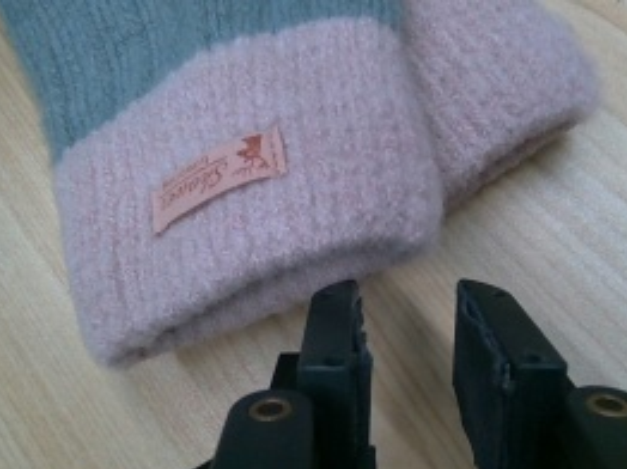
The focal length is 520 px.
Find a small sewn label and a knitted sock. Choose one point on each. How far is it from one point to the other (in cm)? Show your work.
Small sewn label: pixel (245, 161), depth: about 10.5 cm
Knitted sock: pixel (235, 123), depth: about 10.8 cm
Offset in the image plane: about 0.9 cm
Depth offset = 10.8 - 10.5 = 0.3 cm
Total distance = sqrt(offset in the image plane^2 + depth offset^2) = sqrt(0.9^2 + 0.3^2) = 0.9 cm
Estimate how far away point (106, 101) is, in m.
0.123
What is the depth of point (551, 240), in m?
0.123
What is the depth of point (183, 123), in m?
0.112
